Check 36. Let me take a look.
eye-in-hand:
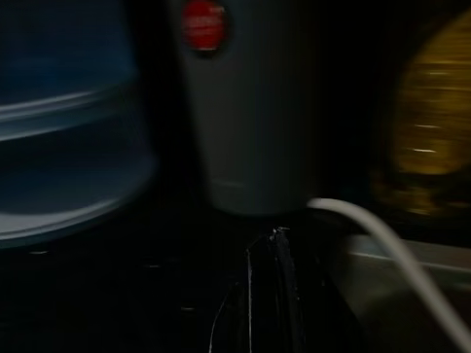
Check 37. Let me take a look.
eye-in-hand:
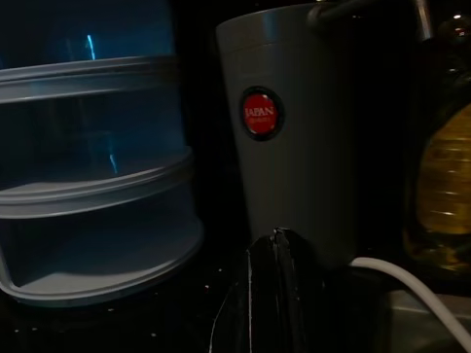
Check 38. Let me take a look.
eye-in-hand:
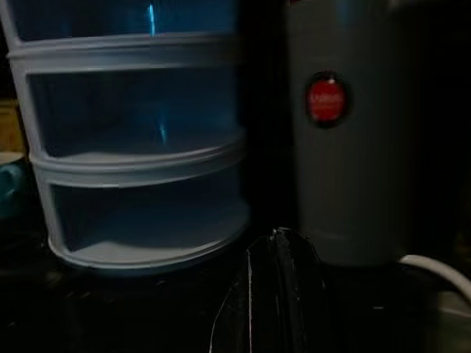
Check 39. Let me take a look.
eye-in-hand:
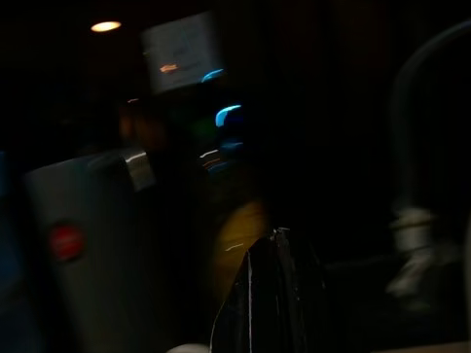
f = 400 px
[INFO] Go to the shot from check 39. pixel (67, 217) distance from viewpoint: 42 centimeters
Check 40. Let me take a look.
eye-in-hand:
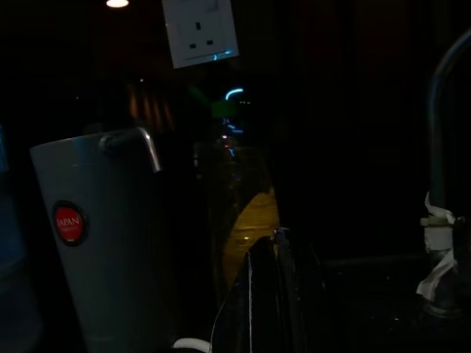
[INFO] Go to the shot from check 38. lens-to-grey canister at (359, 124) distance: 33 centimeters
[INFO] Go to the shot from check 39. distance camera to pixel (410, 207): 41 centimeters
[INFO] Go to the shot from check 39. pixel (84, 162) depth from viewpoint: 41 centimeters
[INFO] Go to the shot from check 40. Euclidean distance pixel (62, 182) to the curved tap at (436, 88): 37 centimeters
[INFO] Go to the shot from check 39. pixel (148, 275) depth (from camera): 44 centimeters
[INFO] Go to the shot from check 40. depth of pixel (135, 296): 41 centimeters
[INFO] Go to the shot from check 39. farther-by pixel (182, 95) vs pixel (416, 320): 9 centimeters
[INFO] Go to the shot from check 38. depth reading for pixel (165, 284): 37 centimeters
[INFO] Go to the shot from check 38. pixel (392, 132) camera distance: 33 centimeters
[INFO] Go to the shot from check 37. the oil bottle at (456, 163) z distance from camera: 35 centimeters
